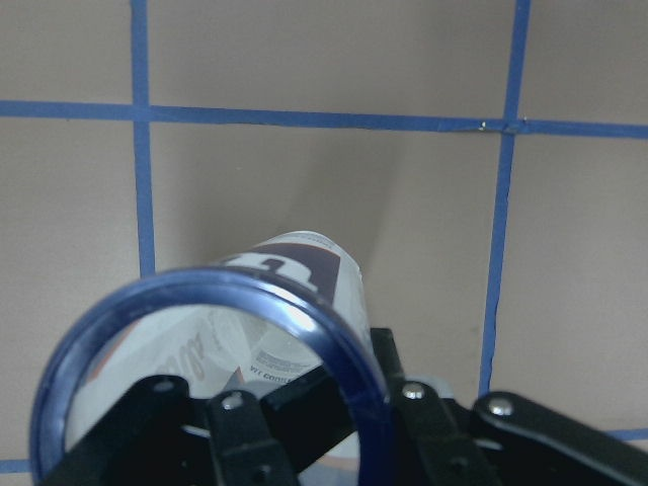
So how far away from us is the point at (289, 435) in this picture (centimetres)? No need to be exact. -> about 9 centimetres
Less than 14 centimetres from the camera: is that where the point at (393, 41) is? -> no
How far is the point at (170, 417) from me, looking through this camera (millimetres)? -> about 104 millimetres
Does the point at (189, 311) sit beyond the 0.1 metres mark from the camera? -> yes
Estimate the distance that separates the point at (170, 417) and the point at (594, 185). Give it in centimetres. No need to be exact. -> about 34 centimetres
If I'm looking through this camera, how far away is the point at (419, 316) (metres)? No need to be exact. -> about 0.35 metres
